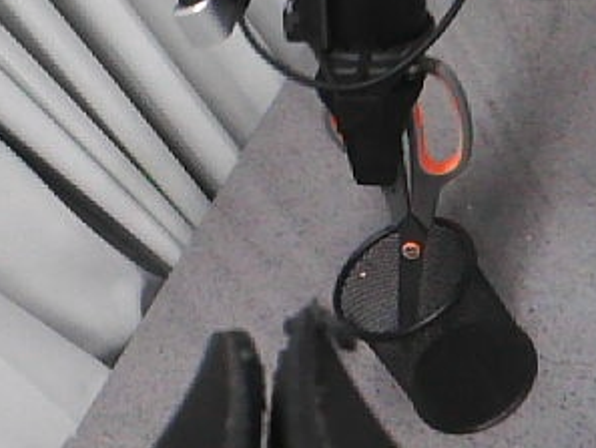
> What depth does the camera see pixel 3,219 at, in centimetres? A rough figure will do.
78 centimetres
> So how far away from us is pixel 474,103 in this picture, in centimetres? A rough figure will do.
82 centimetres
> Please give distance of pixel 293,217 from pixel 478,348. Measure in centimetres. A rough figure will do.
29 centimetres
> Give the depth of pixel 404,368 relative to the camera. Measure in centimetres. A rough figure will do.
57 centimetres
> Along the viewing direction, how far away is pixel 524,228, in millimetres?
688 millimetres
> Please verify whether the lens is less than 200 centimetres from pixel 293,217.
Yes
